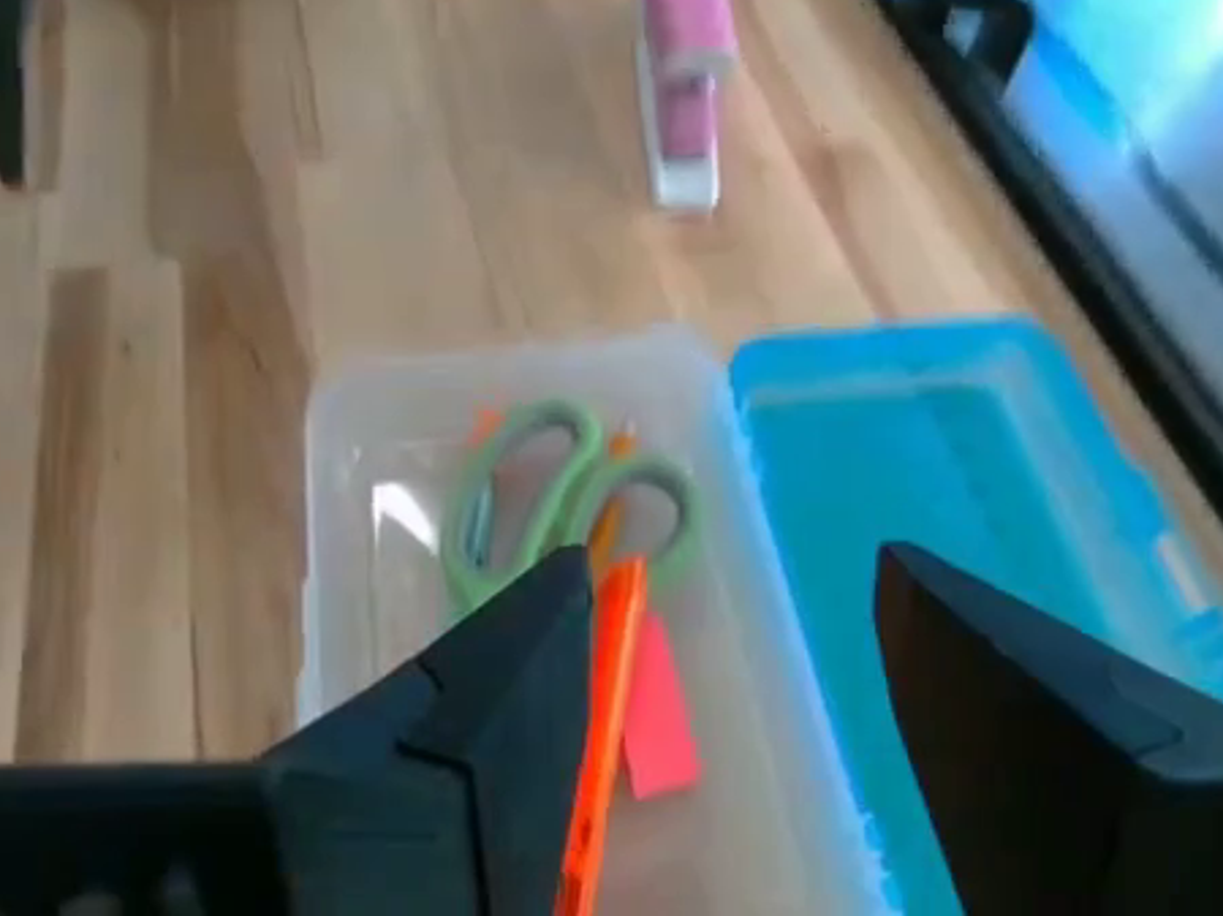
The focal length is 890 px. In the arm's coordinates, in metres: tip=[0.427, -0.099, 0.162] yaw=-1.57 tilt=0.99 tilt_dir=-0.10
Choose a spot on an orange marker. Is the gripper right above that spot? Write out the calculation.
Orange marker: at (621, 602)
Where the gripper would land: (610, 848)
Offset right in the image ≈ -0.002 m
Offset up in the image ≈ 0.060 m
Image right, in the arm's axes = (cos(yaw), sin(yaw)) = (cos(-1.57), sin(-1.57)) = (0.001, -1.000)
Image up, in the arm's axes = (-sin(yaw), cos(yaw)) = (1.000, 0.001)
Move = offset right × image right + offset up × image up = -0.002 × (0.001, -1.000) + 0.060 × (1.000, 0.001) = (0.060, 0.002) m
Goal = tip + move = (0.427, -0.099) + (0.060, 0.002) = (0.487, -0.097) m
Length of the move = √(0.060² + 0.002²) = 0.060 m
Lined up (within 0.02 m)? 0.060 ≥ 0.02, so no
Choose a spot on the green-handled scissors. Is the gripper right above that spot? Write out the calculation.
Green-handled scissors: at (596, 471)
Where the gripper would land: (610, 848)
Offset right in the image ≈ -0.011 m
Offset up in the image ≈ 0.105 m
Image right, in the arm's axes = (cos(yaw), sin(yaw)) = (cos(-1.57), sin(-1.57)) = (0.001, -1.000)
Image up, in the arm's axes = (-sin(yaw), cos(yaw)) = (1.000, 0.001)
Move = offset right × image right + offset up × image up = -0.011 × (0.001, -1.000) + 0.105 × (1.000, 0.001) = (0.105, 0.011) m
Goal = tip + move = (0.427, -0.099) + (0.105, 0.011) = (0.532, -0.088) m
Length of the move = √(0.105² + 0.011²) = 0.106 m
Lined up (within 0.02 m)? 0.106 ≥ 0.02, so no
